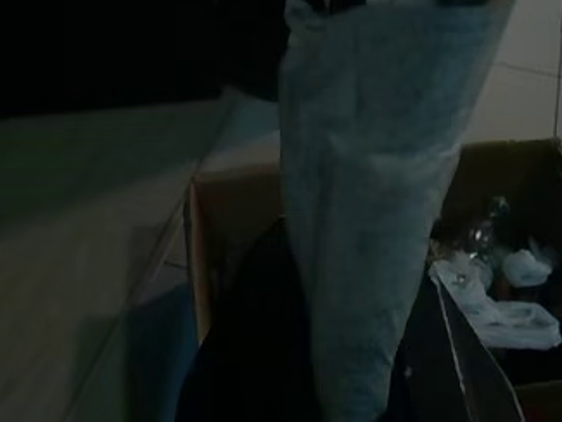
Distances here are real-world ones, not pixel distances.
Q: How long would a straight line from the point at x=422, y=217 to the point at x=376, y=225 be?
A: 5 millimeters.
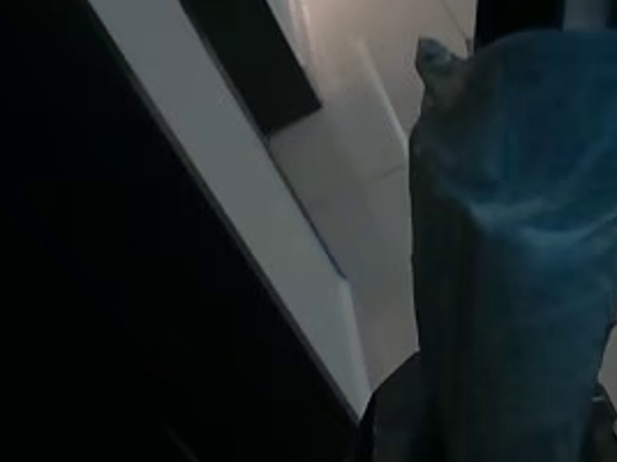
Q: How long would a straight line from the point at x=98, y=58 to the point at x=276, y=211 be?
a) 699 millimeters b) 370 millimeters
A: b
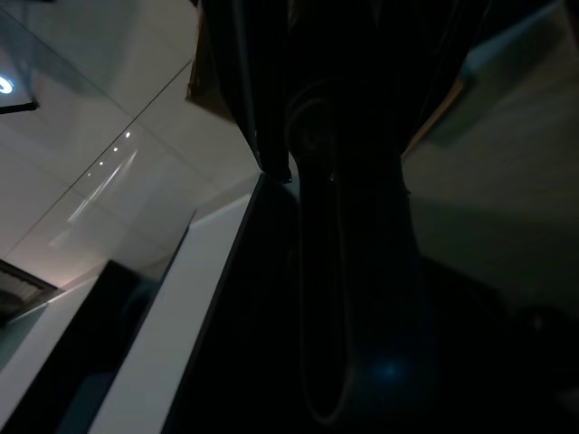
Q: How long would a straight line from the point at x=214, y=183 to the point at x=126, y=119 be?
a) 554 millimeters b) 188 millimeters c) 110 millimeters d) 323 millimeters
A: d
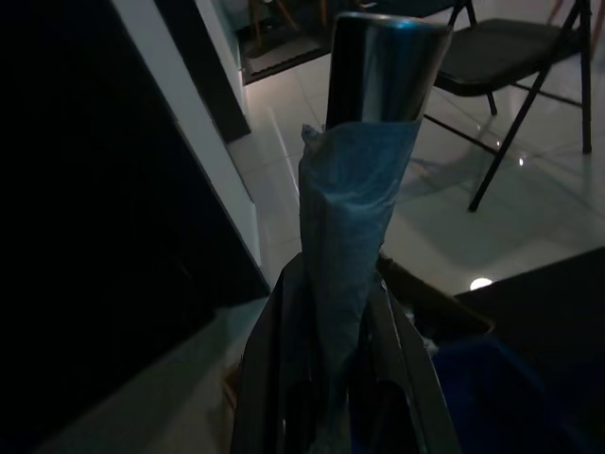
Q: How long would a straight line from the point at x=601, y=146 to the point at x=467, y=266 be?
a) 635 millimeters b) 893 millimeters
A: a
